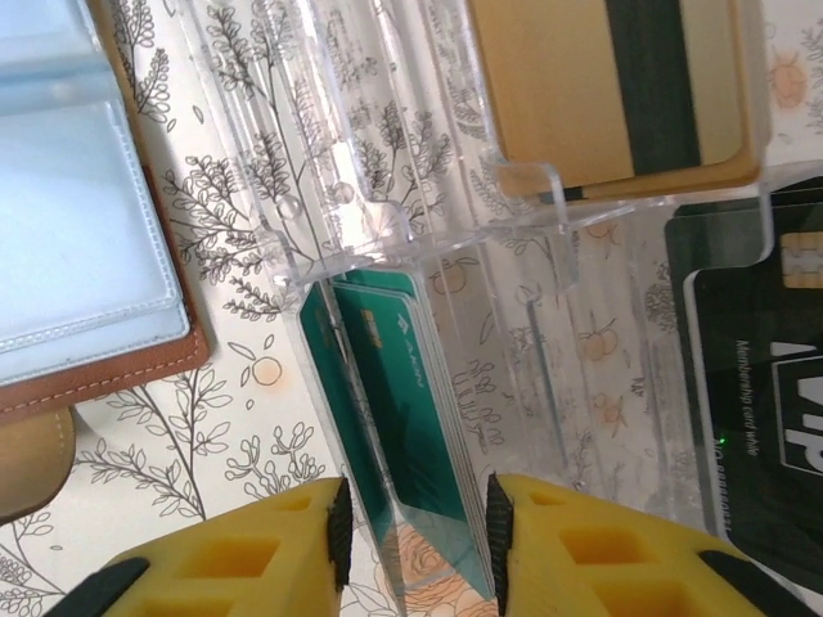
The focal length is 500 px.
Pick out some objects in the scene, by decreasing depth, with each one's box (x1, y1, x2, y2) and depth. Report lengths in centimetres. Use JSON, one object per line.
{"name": "clear plastic card holder", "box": [480, 189, 773, 527], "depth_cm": 19.1}
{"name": "clear plastic card holder", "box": [372, 0, 557, 231], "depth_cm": 16.1}
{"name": "clear plastic card holder", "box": [264, 1, 414, 258], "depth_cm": 15.9}
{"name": "clear plastic card holder", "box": [181, 0, 408, 287], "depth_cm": 14.3}
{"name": "tan leather case", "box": [0, 409, 75, 524], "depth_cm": 13.6}
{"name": "brown leather wallet", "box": [0, 207, 210, 428], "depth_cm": 13.5}
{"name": "green bank card", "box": [334, 285, 467, 522], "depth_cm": 12.7}
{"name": "green bank card", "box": [341, 270, 419, 301], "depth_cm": 12.4}

